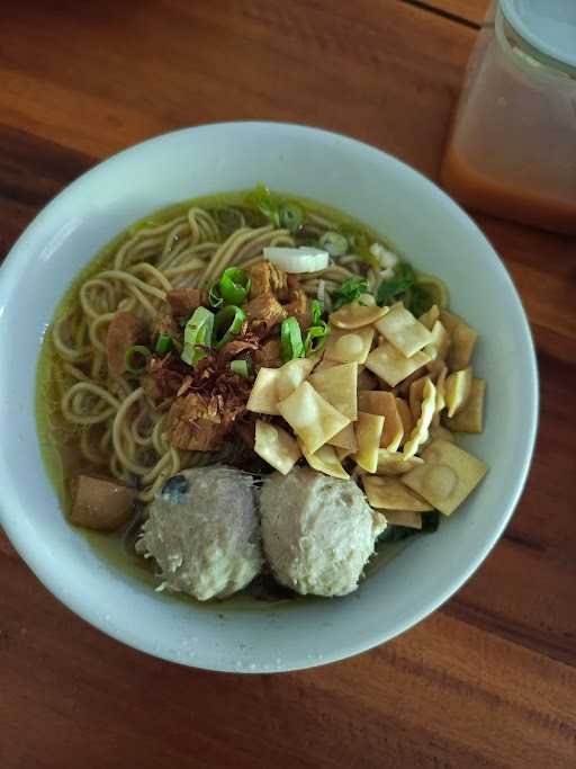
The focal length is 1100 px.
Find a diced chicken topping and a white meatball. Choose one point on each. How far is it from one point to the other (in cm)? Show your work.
Diced chicken topping: at (201, 420), depth ~ 37.9 cm
White meatball: at (205, 533), depth ~ 35.6 cm
Gap in the image plane ~ 3.6 cm
Depth gap = 37.9 - 35.6 = 2.3 cm
Straight-line distance = sqrt(gap in the image plane**2 + depth gap**2) = sqrt(3.6**2 + 2.3**2) = 4.3 cm
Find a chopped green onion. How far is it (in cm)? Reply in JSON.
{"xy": [198, 336], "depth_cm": 38.4}
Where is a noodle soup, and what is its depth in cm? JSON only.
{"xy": [219, 409], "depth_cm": 37.8}
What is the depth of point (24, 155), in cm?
43.0
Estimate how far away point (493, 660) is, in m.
0.39
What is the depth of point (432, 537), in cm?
37.9
